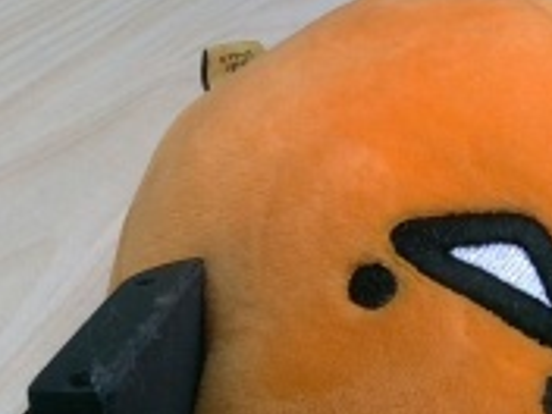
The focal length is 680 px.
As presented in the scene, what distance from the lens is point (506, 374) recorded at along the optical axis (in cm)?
7.8

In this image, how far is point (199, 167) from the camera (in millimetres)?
95

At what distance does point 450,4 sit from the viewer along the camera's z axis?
0.098 metres

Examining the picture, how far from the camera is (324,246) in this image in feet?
0.278

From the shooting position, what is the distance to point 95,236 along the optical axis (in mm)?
196

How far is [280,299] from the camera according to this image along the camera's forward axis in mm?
85

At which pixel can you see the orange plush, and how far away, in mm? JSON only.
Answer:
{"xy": [478, 340], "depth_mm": 79}

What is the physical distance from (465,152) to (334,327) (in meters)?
0.028

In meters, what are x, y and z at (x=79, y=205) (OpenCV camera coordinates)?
(-0.055, 0.000, 0.203)

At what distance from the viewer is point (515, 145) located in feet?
0.278

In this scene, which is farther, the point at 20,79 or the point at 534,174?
the point at 20,79

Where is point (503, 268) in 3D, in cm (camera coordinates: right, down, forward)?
(2.8, 0.8, 8.2)

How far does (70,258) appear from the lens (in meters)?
0.190

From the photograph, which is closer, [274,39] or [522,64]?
[522,64]

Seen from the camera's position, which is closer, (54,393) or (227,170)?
(54,393)

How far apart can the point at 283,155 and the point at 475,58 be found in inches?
1.13
